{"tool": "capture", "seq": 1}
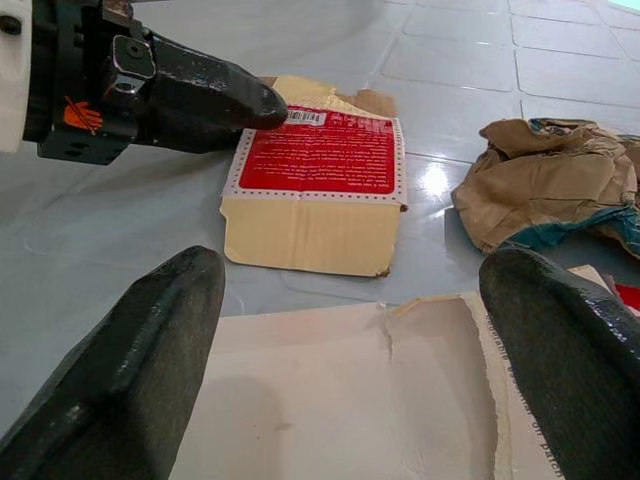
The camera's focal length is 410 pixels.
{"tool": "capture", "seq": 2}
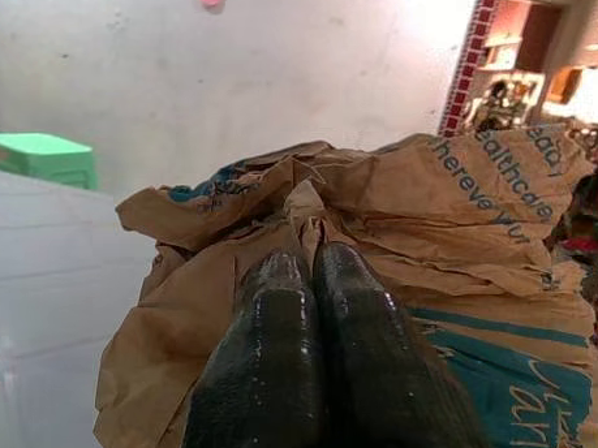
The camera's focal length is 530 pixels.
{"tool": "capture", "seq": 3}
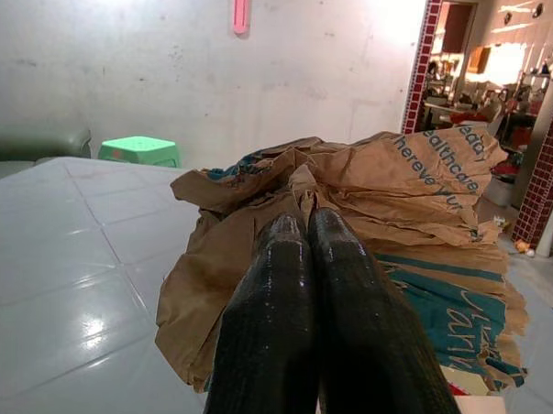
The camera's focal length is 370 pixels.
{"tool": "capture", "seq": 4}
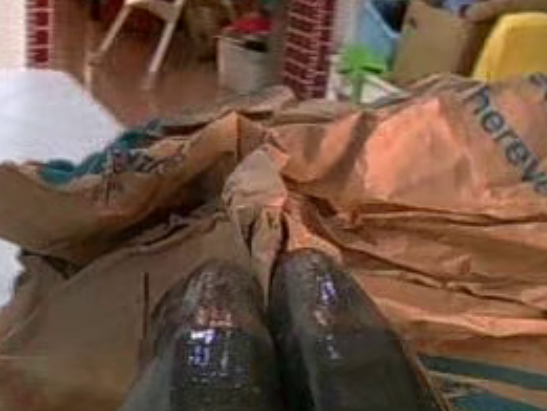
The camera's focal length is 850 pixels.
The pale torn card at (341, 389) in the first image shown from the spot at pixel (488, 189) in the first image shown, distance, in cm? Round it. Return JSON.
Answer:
{"answer_cm": 11}
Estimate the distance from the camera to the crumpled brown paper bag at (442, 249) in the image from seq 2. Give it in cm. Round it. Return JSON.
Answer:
{"answer_cm": 13}
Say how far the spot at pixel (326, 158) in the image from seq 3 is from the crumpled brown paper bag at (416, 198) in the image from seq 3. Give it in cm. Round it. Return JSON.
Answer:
{"answer_cm": 3}
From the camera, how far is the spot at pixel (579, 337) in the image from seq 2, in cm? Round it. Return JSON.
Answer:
{"answer_cm": 12}
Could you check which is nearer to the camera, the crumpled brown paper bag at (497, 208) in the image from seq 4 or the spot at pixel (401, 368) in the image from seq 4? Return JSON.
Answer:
{"answer": "spot at pixel (401, 368) in the image from seq 4"}
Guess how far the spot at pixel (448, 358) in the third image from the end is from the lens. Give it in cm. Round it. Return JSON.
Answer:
{"answer_cm": 12}
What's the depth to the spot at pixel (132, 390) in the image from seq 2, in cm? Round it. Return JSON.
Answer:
{"answer_cm": 11}
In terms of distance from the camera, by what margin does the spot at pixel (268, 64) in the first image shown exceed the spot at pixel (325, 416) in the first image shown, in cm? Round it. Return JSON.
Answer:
{"answer_cm": 18}
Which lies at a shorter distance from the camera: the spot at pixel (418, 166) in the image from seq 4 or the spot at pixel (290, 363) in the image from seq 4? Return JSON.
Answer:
{"answer": "spot at pixel (290, 363) in the image from seq 4"}
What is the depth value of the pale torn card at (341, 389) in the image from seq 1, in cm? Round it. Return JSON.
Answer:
{"answer_cm": 12}
